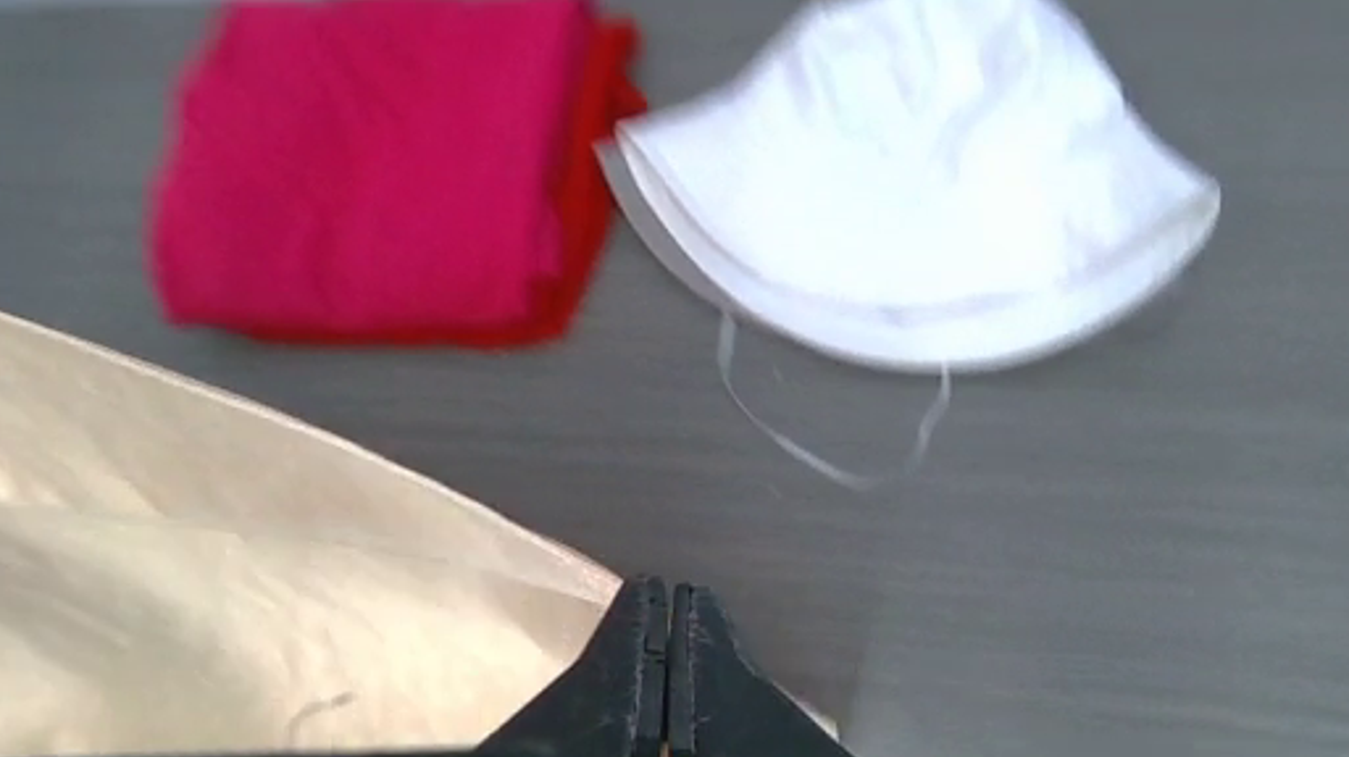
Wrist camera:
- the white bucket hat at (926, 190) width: 22 centimeters
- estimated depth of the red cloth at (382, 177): 59 centimeters
